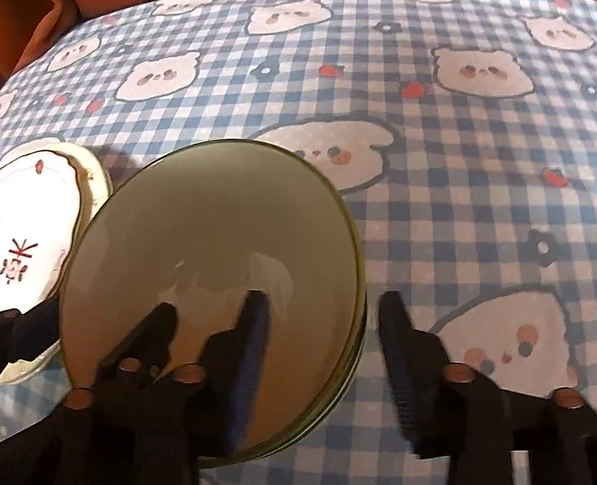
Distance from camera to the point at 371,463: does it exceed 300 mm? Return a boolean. False
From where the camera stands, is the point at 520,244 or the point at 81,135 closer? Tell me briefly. Going with the point at 520,244.
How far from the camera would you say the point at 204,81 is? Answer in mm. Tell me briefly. Roughly 339 mm.
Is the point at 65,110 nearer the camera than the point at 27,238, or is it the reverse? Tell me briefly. That's the point at 27,238.
